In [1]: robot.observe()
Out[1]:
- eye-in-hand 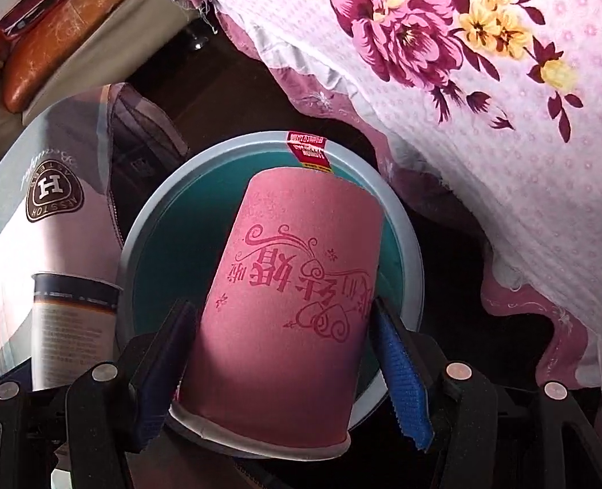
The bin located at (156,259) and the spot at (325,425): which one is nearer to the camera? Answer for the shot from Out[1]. Looking at the bin located at (156,259) and the spot at (325,425), what sits nearer the lens is the spot at (325,425).
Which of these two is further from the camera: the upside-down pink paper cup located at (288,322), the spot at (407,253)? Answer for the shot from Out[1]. When the upside-down pink paper cup located at (288,322) and the spot at (407,253) are compared by camera distance, the farther is the spot at (407,253).
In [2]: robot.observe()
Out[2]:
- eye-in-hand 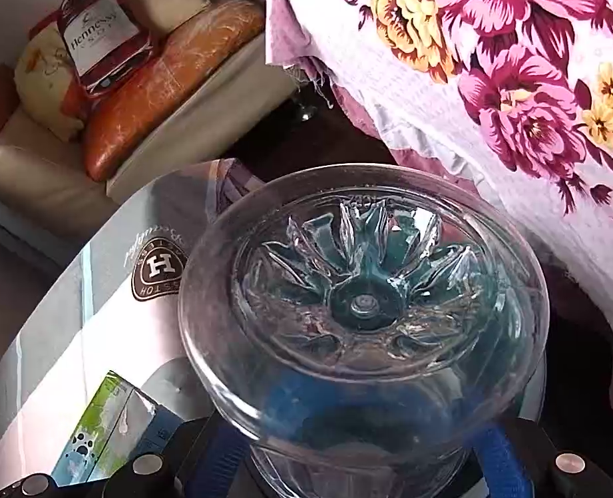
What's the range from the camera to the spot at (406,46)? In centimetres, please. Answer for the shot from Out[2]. The spot at (406,46) appears at a camera distance of 33 centimetres.
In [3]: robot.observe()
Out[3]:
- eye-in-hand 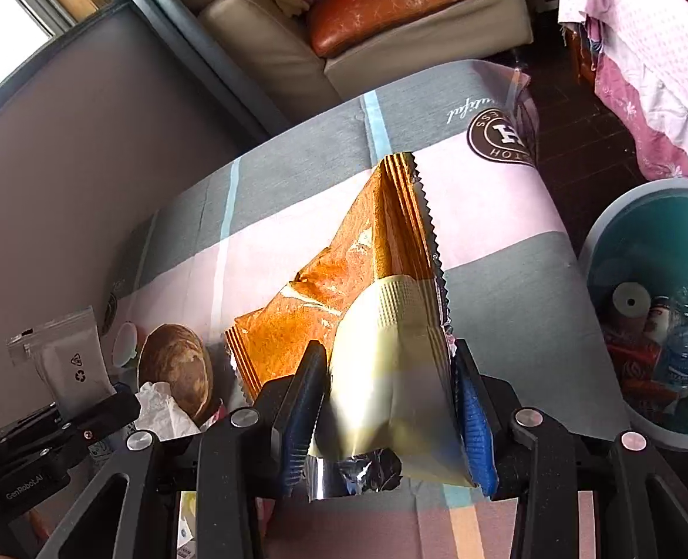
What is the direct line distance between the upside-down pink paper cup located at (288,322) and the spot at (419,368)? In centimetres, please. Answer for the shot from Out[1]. As the crow flies, the upside-down pink paper cup located at (288,322) to the spot at (419,368) is 4 centimetres.
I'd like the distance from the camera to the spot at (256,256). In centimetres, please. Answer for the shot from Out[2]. The spot at (256,256) has a depth from the camera of 11 centimetres.
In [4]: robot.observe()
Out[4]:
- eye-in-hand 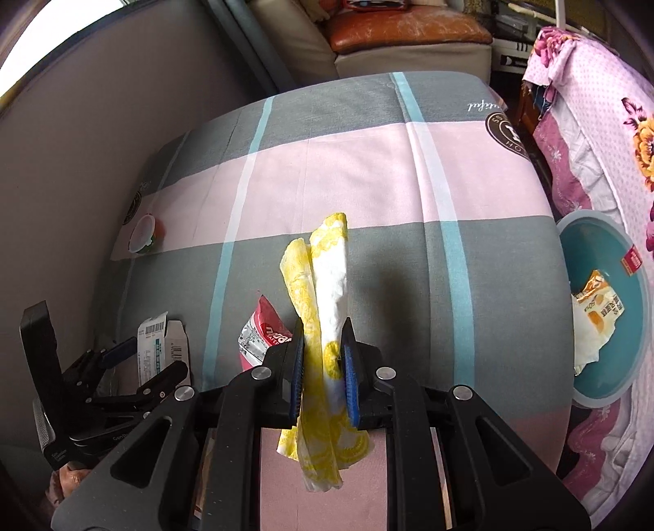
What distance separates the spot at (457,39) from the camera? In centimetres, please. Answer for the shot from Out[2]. From the lens, the spot at (457,39) is about 26 centimetres away.
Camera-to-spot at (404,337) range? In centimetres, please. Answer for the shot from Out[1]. Seen from the camera, the spot at (404,337) lies at a depth of 9 centimetres.
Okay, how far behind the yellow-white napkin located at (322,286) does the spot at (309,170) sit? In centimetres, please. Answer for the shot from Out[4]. The camera's distance to the spot at (309,170) is greater than its distance to the yellow-white napkin located at (322,286) by 13 centimetres.
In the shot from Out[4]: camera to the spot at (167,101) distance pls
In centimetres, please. The scene depth at the spot at (167,101) is 48 centimetres.
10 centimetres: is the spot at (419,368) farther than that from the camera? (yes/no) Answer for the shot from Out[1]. no
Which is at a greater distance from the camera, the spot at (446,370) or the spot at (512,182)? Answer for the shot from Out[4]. When the spot at (446,370) and the spot at (512,182) are compared by camera distance, the farther is the spot at (512,182).
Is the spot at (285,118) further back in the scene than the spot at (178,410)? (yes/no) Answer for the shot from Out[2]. yes
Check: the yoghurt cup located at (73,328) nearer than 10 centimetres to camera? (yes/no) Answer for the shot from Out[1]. no
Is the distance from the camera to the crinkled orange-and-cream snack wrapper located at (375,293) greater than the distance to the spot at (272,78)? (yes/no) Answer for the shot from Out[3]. no
